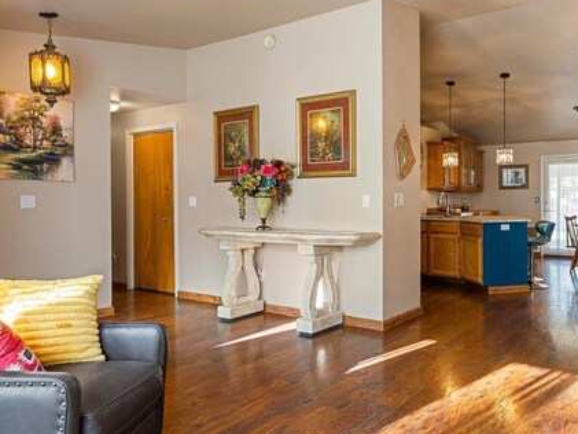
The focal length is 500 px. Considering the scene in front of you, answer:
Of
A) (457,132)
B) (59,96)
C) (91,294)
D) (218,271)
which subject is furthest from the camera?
(457,132)

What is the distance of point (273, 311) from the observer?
17.0 feet

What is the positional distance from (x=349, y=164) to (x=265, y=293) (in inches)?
66.0

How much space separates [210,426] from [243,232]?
7.59ft

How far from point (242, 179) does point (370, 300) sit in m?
1.68

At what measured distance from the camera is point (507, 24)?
5.24 m

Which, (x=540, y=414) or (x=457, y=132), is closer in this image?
(x=540, y=414)

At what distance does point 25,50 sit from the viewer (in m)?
4.84

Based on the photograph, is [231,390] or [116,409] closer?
[116,409]

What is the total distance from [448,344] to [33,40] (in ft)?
15.3

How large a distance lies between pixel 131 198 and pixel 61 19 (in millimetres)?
2599

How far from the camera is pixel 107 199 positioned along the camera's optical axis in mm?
5360

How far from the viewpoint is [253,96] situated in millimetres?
5226

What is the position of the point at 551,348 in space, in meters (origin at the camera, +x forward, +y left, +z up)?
(3.73, -2.01, -1.00)

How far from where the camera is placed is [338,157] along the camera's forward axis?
4.57 metres

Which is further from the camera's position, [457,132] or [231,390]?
[457,132]

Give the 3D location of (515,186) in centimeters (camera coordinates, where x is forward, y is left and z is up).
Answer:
(990, -468, 64)

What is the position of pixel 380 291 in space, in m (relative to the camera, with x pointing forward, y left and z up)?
(4.34, -0.81, -0.65)

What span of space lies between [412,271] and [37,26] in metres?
4.16

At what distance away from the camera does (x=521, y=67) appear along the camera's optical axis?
21.2 feet

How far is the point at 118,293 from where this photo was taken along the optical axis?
6.43 meters

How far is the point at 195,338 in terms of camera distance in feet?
14.0

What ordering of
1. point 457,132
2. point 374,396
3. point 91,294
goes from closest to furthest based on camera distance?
point 91,294 → point 374,396 → point 457,132
